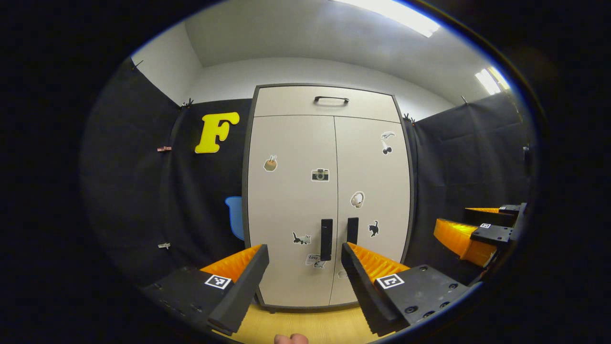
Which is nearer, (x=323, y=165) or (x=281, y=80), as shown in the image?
(x=323, y=165)

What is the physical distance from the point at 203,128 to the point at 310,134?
2.789 ft

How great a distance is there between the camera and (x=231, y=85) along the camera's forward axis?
3.313ft

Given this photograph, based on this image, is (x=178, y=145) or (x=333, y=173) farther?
(x=178, y=145)

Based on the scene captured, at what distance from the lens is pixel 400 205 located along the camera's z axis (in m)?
0.436

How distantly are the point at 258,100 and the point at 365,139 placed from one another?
15.84 inches

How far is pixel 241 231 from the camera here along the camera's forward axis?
82.1 cm

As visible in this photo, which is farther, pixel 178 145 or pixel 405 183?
pixel 178 145

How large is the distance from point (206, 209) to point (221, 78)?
1308 mm

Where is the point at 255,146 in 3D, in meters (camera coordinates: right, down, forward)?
(-0.151, -0.096, 0.449)

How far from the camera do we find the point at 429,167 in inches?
35.82

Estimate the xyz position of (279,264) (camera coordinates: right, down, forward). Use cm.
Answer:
(-8.2, 33.1, 40.9)

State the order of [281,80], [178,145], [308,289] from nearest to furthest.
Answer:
[308,289] → [178,145] → [281,80]

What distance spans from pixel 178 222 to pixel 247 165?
80.4 cm

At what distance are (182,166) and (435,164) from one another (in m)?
1.834

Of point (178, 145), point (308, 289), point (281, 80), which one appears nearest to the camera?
point (308, 289)

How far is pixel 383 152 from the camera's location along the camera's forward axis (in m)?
0.457

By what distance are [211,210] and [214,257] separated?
14.93 inches

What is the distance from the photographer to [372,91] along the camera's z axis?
0.487 meters

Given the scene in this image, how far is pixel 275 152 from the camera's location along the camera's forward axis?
17.68 inches

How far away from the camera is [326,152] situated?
0.453m

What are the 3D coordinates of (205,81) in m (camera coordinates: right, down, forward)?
(-0.939, -0.990, 0.951)

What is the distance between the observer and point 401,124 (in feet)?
1.530
